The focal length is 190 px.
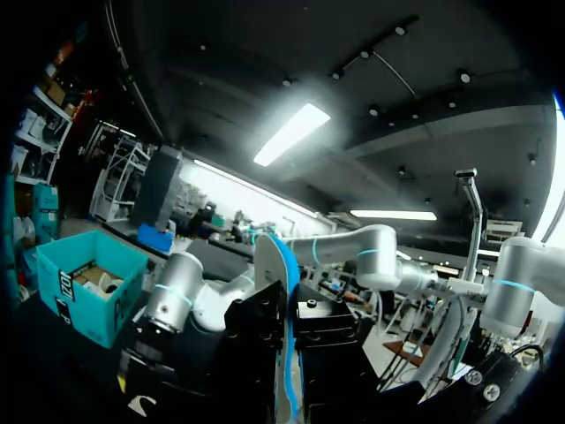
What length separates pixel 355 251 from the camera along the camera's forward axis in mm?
514

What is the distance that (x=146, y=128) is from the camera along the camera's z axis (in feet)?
11.295

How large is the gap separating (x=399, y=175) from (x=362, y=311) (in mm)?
2312

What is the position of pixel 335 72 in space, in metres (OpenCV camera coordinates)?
(0.520, -1.548, 1.520)

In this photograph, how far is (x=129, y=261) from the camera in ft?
1.771

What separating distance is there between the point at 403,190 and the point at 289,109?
2.593 meters

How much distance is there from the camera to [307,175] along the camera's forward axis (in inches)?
164.25

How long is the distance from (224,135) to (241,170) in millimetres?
1108

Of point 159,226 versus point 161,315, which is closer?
point 161,315

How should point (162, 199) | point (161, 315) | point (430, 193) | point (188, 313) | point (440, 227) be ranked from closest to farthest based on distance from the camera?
1. point (161, 315)
2. point (188, 313)
3. point (162, 199)
4. point (430, 193)
5. point (440, 227)

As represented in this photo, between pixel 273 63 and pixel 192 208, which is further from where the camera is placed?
pixel 192 208

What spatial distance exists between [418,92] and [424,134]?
508mm

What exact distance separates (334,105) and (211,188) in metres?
3.545

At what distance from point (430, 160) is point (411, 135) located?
76.2 cm

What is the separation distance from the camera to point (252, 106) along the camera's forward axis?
2.482 meters

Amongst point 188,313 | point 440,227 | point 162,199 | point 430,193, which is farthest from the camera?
point 440,227

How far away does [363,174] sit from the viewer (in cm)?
327.2

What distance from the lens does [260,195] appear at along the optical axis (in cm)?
479.0

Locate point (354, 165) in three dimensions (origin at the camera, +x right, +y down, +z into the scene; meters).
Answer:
(1.198, -0.919, 3.118)

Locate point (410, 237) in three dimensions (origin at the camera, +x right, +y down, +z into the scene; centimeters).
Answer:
(337.8, 55.7, 434.7)

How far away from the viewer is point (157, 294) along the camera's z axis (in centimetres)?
29.0

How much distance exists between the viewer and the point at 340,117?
2198 mm

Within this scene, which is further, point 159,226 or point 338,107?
point 338,107
